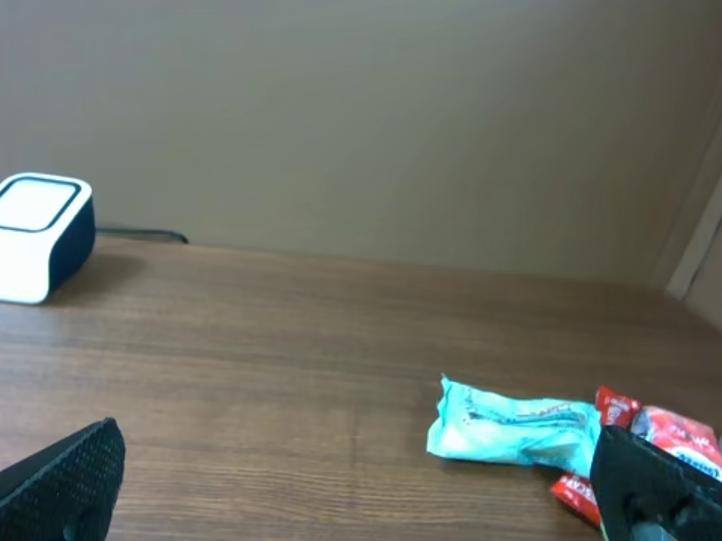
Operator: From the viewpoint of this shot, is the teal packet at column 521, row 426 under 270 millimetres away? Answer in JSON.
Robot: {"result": false}
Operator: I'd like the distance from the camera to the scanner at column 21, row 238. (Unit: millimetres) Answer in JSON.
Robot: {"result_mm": 431}
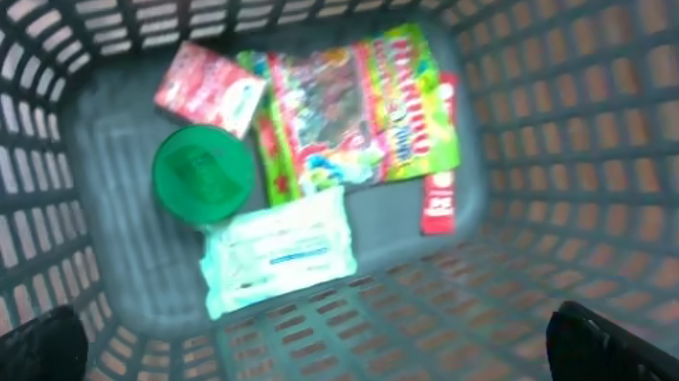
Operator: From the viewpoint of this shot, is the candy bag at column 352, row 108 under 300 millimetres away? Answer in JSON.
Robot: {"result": false}
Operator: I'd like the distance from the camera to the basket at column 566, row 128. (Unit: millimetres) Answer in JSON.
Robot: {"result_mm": 360}
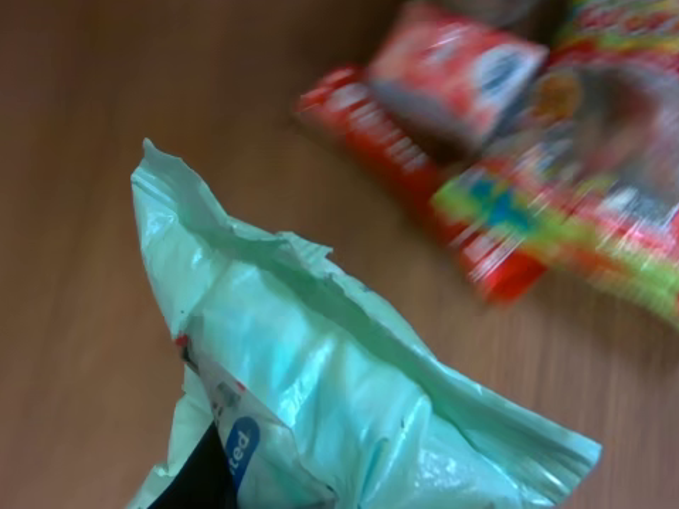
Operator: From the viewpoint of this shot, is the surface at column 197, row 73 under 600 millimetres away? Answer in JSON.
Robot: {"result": true}
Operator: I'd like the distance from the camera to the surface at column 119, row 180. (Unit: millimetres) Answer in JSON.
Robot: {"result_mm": 296}
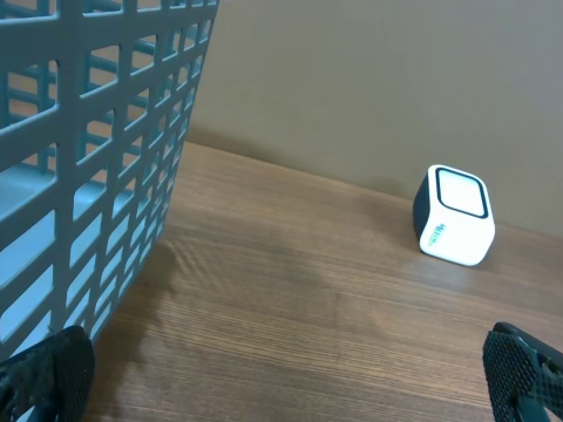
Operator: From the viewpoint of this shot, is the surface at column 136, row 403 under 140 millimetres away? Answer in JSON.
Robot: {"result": false}
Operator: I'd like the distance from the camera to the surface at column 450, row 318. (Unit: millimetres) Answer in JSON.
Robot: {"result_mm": 395}
